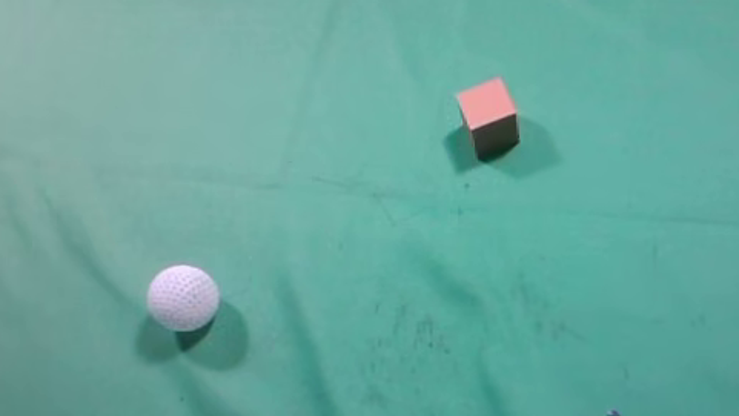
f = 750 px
Prompt: Find the distance between the salmon-pink cube block at <486, 103> and the camera.
Response: 47.4 cm

Prompt: In the real world, how wide is the salmon-pink cube block at <486, 103>?
Response: 3.1 cm

